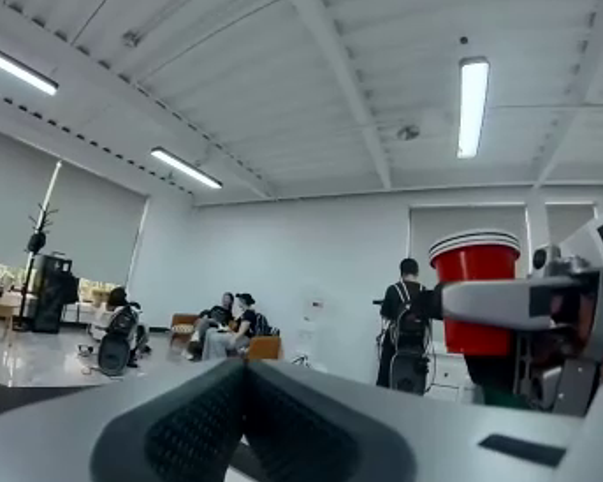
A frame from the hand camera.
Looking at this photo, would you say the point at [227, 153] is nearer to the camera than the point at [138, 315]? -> no
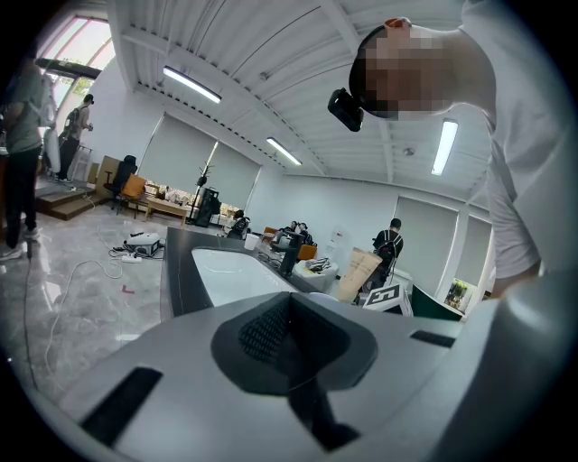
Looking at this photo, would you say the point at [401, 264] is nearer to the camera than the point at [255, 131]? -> yes
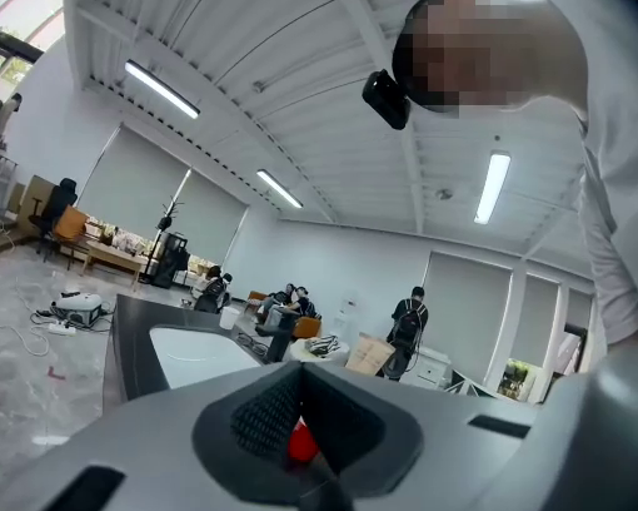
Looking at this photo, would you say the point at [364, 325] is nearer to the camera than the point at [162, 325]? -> no
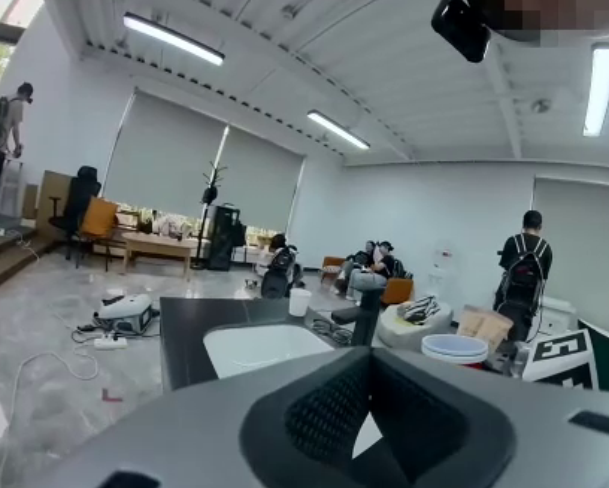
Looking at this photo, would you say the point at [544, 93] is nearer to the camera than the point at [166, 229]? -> yes
